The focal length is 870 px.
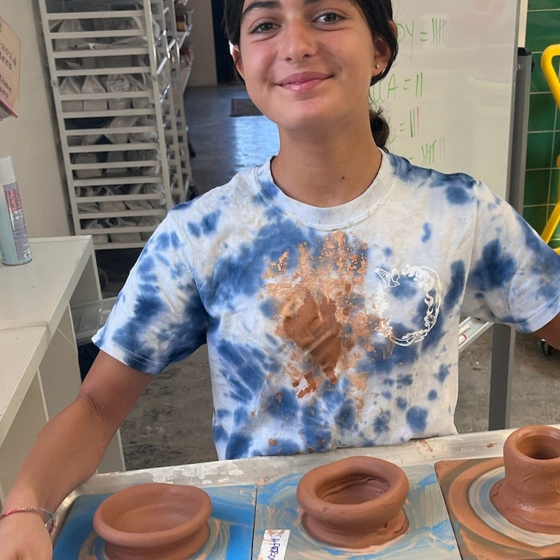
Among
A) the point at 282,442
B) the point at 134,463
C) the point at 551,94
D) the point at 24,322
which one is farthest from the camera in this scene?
the point at 551,94

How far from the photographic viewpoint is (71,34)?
3640 millimetres

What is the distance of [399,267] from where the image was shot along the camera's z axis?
1.30 m

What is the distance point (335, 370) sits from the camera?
4.28 ft

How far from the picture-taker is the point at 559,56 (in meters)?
3.69

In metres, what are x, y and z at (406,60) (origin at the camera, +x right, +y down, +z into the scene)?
(0.32, -0.56, 2.25)

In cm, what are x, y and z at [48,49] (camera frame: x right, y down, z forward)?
(-95, -94, 371)

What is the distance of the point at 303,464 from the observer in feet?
3.85

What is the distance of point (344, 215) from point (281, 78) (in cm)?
22

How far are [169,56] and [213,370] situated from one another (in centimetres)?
349

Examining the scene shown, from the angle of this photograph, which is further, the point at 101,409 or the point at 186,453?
the point at 186,453

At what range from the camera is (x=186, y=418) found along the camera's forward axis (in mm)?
3179

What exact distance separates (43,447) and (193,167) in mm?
5201

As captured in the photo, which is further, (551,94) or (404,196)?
(551,94)

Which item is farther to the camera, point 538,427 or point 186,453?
point 186,453

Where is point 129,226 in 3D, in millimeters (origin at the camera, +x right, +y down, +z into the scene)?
(-681, -241, 4026)

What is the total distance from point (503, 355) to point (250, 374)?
54.0 inches

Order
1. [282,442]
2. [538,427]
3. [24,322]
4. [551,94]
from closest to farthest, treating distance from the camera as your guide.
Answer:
1. [538,427]
2. [282,442]
3. [24,322]
4. [551,94]

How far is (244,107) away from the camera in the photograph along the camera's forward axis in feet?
26.4

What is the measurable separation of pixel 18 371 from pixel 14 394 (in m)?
0.09

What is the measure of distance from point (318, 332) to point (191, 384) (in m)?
2.22

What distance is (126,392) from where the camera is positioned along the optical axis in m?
1.32

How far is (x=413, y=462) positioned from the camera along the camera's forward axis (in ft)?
3.83
